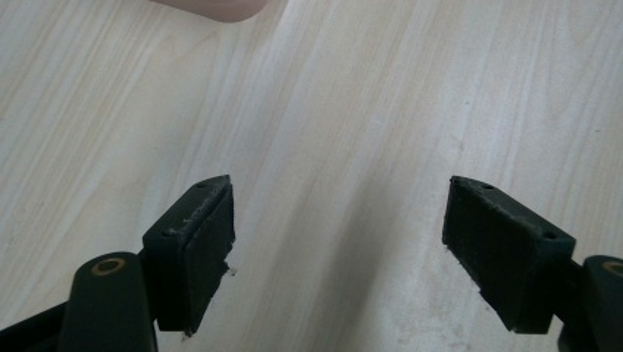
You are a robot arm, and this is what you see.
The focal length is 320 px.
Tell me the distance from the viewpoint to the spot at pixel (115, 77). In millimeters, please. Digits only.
158
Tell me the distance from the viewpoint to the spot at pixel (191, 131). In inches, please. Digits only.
6.0
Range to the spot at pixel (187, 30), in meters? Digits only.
0.160
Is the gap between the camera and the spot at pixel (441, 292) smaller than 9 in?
yes
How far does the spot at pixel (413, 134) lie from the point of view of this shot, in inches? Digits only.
5.8
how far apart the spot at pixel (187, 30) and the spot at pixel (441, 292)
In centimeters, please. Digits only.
17.4
